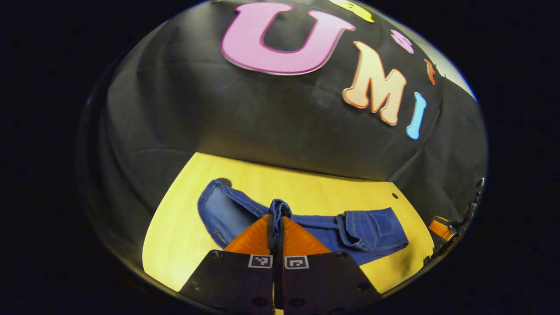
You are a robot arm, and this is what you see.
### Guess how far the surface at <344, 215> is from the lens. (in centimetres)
33 cm.

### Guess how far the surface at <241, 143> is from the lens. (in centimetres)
43 cm.

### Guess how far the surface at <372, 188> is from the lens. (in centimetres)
57 cm.

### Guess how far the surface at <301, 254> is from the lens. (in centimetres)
8 cm.

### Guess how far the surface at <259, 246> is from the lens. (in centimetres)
9 cm.

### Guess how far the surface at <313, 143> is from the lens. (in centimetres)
44 cm.

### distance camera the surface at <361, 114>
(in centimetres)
38 cm.

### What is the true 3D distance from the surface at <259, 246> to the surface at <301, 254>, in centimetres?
3 cm.

